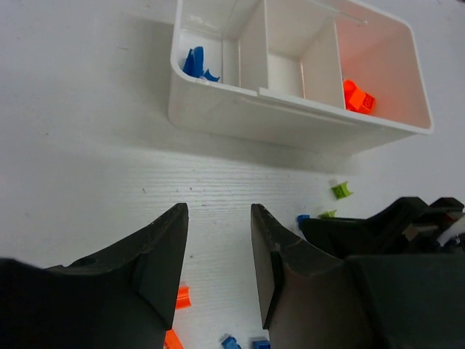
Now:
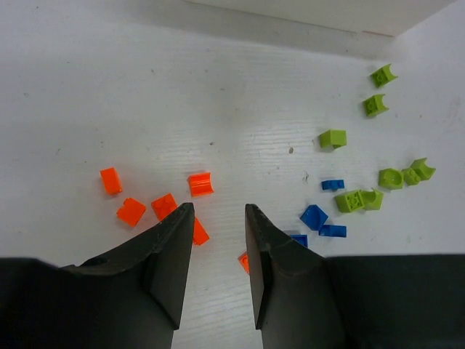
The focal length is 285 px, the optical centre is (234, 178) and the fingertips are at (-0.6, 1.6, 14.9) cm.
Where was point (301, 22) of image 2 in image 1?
[274, 143]
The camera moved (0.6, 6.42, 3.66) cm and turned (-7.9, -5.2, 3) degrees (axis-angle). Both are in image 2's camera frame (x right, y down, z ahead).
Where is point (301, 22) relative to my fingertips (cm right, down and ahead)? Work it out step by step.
Match in image 1: (274, 143)
Lens distortion: small
Corrected for the turn = (274, 143) rotated by (7.9, 5.2, -3) degrees = (299, 98)
Parallax in y = 98 - 22 = 76 px
Pixels from centre = 98 - 178 = -80 px
Depth = (focal length × move down - pixels from centre × move ahead) / parallax = (285 × 6.42 - (-80) × 3.66) / 76 = (1829.7 - (-292.8)) / 76 = 2122.5 / 76 = 27.9 cm
Right of the camera ≈ 6.6 cm
Down from the camera ≈ -15.5 cm
From the fingertips = (right, down, depth) - fingertips = (6.6, -15.5, 27.9) - (-0.6, 1.6, 14.9) = (7.2, -17.1, 13.0) cm
Would closing now pinch that exact spot? no
